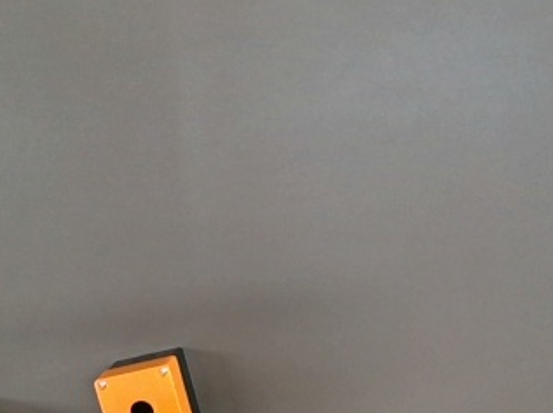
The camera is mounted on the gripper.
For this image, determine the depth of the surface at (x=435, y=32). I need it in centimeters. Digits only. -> 63.2
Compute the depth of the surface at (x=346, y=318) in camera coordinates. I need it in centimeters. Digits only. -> 65.4
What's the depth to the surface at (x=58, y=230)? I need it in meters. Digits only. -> 0.670
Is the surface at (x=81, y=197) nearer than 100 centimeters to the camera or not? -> yep
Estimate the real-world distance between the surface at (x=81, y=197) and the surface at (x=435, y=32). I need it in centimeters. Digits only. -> 36.8
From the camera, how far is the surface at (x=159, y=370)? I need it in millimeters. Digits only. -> 608
